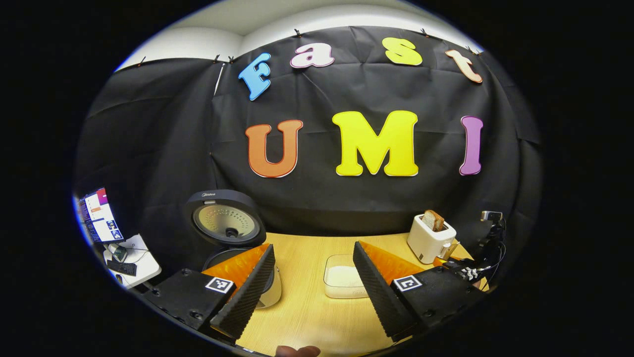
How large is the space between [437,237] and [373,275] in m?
0.454

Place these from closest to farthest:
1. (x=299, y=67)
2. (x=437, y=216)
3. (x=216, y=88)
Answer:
(x=437, y=216)
(x=299, y=67)
(x=216, y=88)

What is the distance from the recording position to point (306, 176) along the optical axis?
66.1 cm

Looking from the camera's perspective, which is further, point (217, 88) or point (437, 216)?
point (217, 88)

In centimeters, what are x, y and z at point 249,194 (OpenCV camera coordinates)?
(-33.6, 8.2, 74.5)

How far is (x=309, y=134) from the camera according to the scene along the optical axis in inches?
24.85

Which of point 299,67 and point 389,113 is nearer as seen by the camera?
point 389,113

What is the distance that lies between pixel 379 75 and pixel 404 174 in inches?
17.93

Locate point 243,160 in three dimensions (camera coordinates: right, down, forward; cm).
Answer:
(-37.4, -11.5, 74.9)

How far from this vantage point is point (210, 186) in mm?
794

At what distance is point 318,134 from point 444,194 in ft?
2.007

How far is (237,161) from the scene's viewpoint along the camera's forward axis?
75.2cm

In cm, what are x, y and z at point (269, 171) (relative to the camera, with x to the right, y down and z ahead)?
(-22.0, -4.8, 71.1)

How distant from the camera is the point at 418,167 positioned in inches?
20.22

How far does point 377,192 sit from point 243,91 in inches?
36.44

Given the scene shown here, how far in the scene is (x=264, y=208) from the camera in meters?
0.733

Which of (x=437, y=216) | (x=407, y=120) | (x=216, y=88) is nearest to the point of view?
(x=437, y=216)

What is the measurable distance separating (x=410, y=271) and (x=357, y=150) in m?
0.535

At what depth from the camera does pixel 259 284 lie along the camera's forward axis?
8.8 cm

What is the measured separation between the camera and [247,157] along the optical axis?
2.452 ft

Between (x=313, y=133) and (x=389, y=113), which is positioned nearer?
(x=389, y=113)

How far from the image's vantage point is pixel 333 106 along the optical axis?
0.555m

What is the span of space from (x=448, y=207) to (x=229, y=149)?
1129 mm
